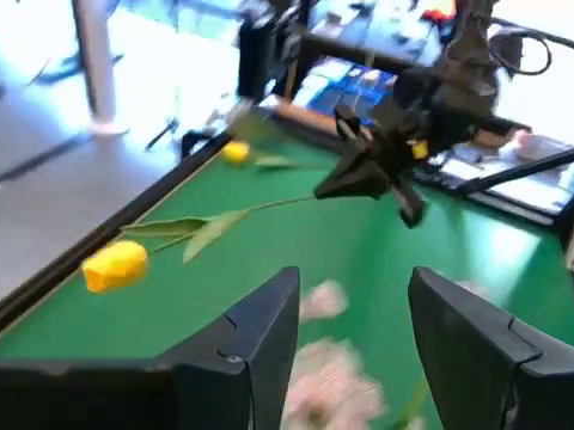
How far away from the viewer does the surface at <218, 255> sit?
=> about 22.8 inches
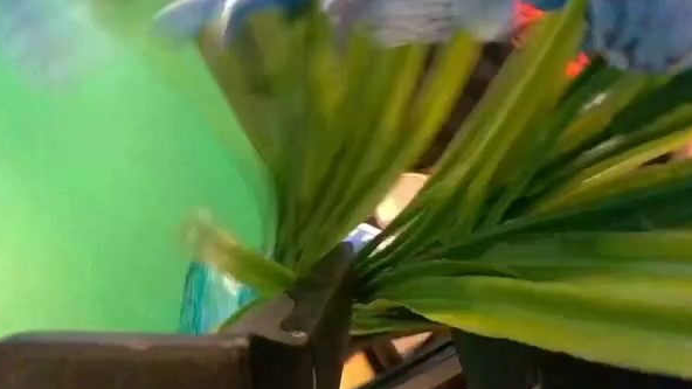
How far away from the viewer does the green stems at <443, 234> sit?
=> about 4.2 inches
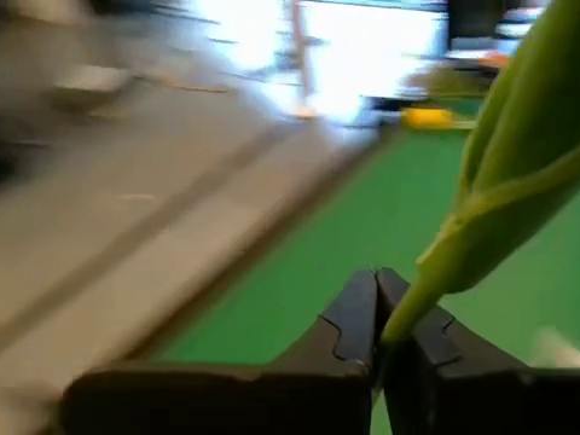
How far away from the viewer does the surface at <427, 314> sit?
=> about 2.9 inches
